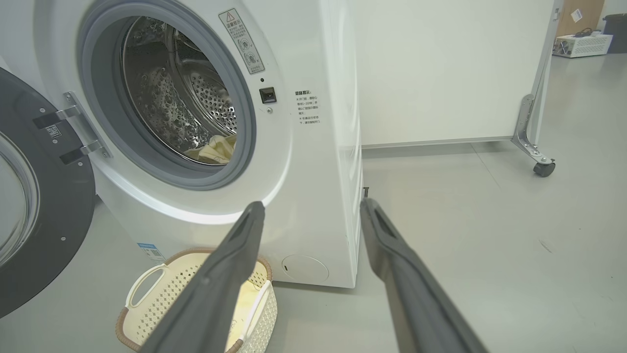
Q: Depth reading at the white panel @ [440, 73]? I need it in centimeters. Round it.
A: 84 cm
Q: closest to cam between the spot at [575, 121] and the spot at [151, 49]?
A: the spot at [151, 49]
Q: what's the real distance the white panel @ [440, 73] to the spot at [180, 118]
I need it in centimeters. Round it.
A: 85 cm
Q: Based on this photo, what's the distance between the spot at [575, 121] and the spot at [410, 177]? I need it in centimeters. Round it.
A: 89 cm
